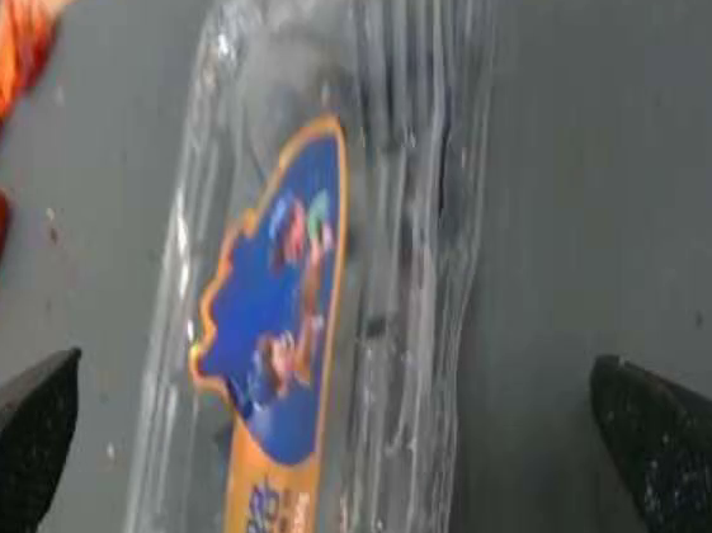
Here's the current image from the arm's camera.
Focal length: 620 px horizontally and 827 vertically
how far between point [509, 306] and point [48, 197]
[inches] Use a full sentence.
Taking depth into account, point [509, 306] and point [48, 197] are 12.0 inches apart.
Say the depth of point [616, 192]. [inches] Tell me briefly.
The camera sees point [616, 192] at a depth of 6.2 inches.
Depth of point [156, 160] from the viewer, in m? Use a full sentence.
From the viewpoint of this photo, point [156, 160] is 0.295 meters away.
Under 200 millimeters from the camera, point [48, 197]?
No
